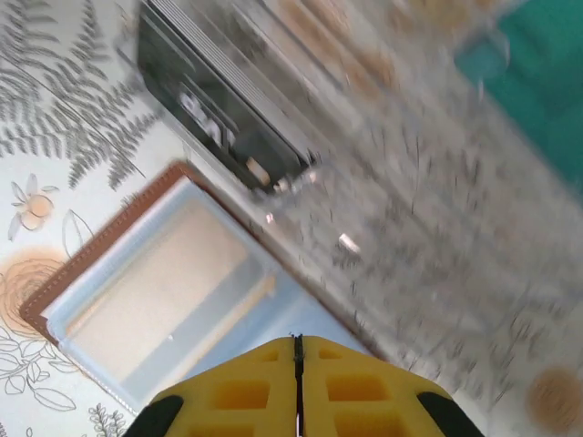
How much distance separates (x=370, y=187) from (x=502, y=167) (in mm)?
82

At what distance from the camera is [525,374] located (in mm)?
208

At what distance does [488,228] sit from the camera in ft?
0.67

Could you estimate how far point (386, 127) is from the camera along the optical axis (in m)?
0.20

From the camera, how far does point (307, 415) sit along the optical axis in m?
0.06

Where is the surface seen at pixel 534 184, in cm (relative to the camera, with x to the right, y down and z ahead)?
(14.3, -2.0, 21.0)

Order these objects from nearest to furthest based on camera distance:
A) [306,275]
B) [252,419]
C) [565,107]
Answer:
[252,419]
[565,107]
[306,275]

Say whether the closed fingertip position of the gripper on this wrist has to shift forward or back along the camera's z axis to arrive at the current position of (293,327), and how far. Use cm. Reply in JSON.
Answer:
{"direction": "forward", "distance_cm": 8.2}

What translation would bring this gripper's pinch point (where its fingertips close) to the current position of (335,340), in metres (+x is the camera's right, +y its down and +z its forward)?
(0.020, 0.026, 0.084)

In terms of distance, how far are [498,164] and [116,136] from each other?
0.21 metres

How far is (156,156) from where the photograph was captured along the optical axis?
17.8 cm

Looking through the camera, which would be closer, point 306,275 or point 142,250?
point 142,250

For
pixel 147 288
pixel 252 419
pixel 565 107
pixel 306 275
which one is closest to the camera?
pixel 252 419

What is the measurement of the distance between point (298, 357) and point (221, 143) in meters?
0.11

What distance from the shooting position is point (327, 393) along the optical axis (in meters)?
0.06

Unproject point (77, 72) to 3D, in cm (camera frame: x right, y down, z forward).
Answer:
(-10.7, -7.2, 17.3)

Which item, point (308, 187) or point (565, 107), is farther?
point (308, 187)

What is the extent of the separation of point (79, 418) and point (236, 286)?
100 millimetres

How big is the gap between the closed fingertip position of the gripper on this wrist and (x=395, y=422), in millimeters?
39

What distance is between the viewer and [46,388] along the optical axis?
0.555 feet

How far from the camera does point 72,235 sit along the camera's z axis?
17.2 cm

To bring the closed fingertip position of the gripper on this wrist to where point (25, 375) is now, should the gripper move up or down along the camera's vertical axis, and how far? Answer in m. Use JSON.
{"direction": "down", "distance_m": 0.039}

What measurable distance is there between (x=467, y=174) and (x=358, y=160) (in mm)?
66

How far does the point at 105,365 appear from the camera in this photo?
0.532 ft

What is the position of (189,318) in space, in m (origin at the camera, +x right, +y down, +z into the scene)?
(-0.049, 0.047, 0.168)

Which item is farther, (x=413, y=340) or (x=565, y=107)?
(x=413, y=340)

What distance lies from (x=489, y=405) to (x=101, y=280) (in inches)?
8.73
